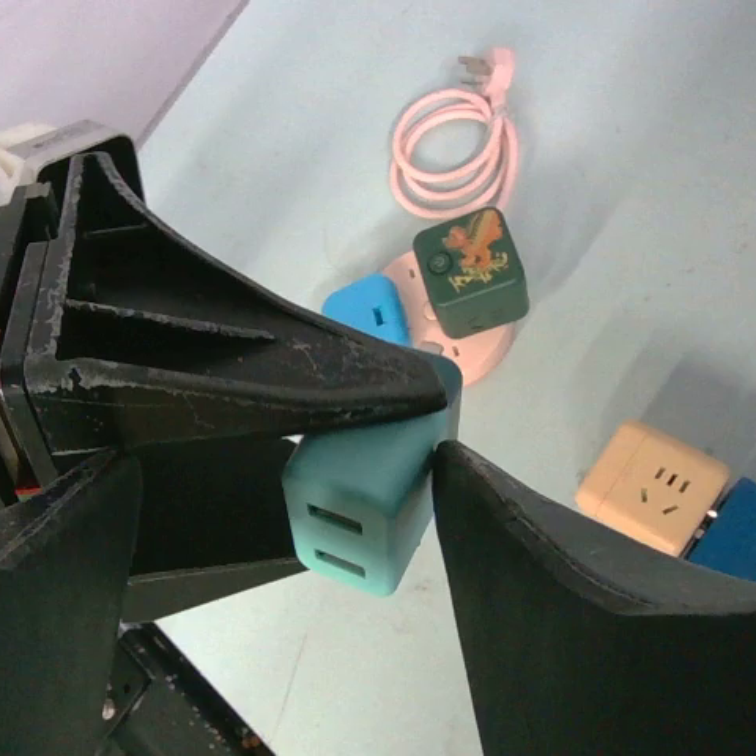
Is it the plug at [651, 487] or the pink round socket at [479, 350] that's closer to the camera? plug
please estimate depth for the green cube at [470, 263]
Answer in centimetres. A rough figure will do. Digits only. 40
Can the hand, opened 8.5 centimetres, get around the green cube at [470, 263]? yep
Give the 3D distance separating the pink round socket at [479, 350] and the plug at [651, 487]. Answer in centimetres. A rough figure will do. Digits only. 14
